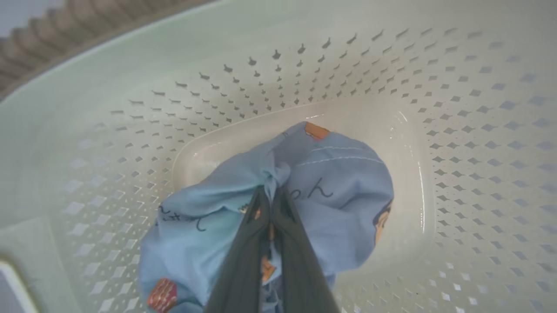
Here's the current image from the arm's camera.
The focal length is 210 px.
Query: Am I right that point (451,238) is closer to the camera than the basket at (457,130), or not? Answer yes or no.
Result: no
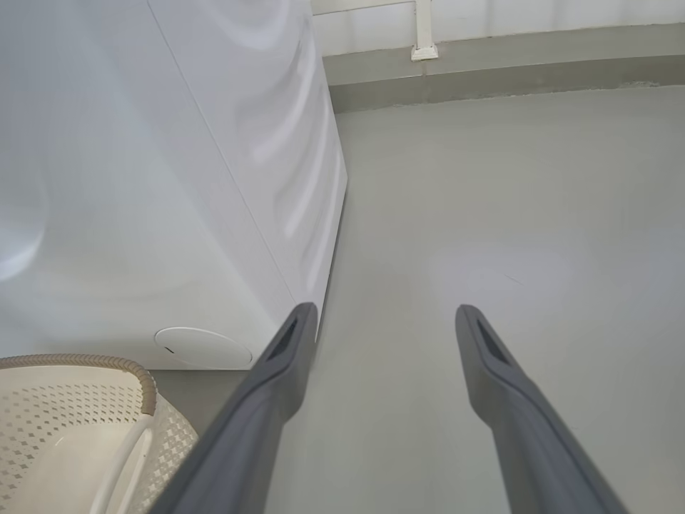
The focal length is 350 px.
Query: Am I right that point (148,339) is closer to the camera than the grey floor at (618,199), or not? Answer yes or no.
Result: yes
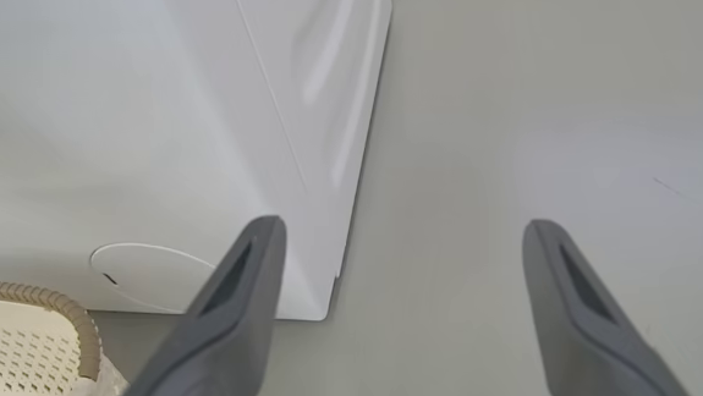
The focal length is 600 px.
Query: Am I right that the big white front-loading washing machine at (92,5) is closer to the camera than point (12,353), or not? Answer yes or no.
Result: yes
